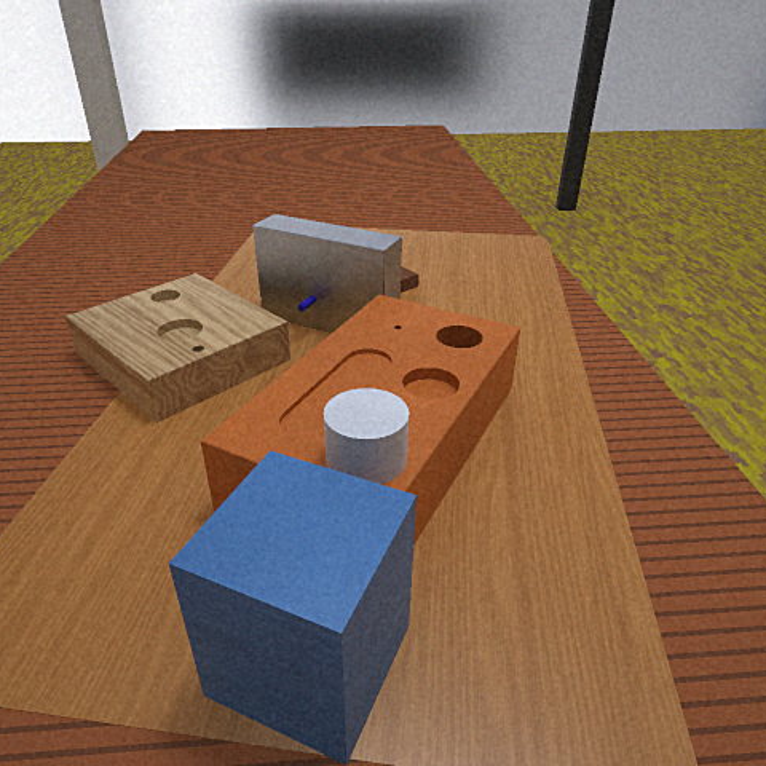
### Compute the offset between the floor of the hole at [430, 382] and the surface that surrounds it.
~0.7 centimetres

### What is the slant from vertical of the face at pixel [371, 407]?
~90°

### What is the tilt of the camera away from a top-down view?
~56°

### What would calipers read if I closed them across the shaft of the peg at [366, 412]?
~3.5 centimetres

